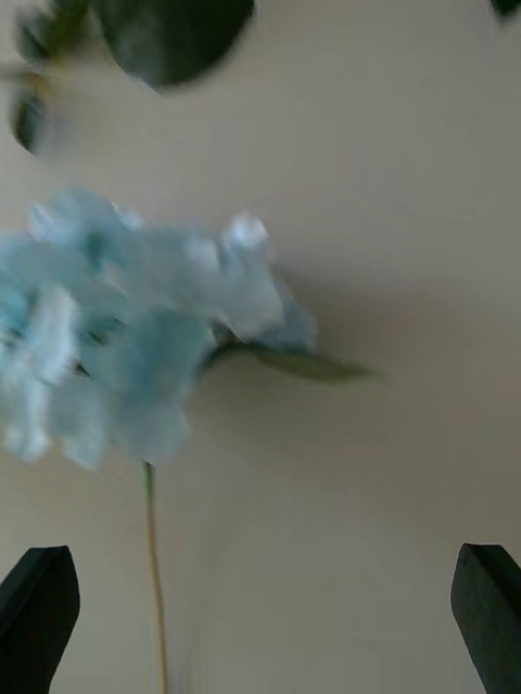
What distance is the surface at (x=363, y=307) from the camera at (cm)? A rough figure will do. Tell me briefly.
The z-distance from the camera to the surface at (x=363, y=307) is 20 cm.

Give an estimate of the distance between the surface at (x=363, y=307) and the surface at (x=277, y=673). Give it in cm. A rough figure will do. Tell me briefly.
The distance from the surface at (x=363, y=307) to the surface at (x=277, y=673) is 18 cm.

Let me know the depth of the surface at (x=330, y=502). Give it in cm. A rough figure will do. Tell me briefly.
The distance between the lens and the surface at (x=330, y=502) is 20 cm.

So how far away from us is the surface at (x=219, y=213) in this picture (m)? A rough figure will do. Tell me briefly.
Seen from the camera, the surface at (x=219, y=213) lies at a depth of 0.23 m.

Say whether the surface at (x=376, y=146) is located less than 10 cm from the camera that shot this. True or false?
False.

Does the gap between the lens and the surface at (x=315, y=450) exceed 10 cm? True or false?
True.

